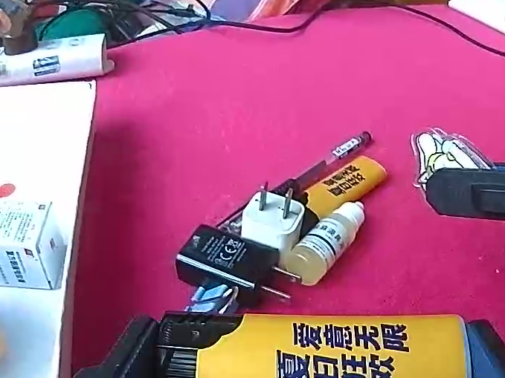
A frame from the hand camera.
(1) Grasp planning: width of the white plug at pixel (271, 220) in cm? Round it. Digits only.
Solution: 3
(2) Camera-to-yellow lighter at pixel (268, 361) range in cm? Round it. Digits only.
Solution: 10
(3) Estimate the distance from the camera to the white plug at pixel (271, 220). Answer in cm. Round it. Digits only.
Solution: 22
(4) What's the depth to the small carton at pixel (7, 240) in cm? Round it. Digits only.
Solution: 18
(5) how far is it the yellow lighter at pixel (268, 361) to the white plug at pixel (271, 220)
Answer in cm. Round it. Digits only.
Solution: 12
